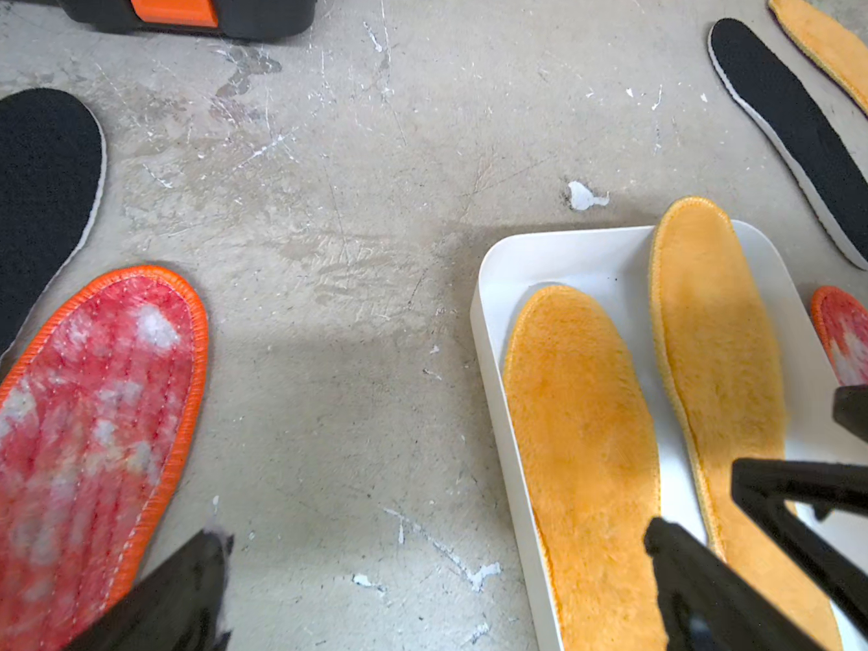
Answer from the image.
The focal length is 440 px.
Along where the gripper points, the separation between its tips and the black insole at <764, 84> is 13.6 inches.
To aim the arm at the black insole at <764, 84>, jog it 10.6 inches right and 3.1 inches up.
Horizontally, the fuzzy orange insole at <717, 347> is offset from the gripper to the right.
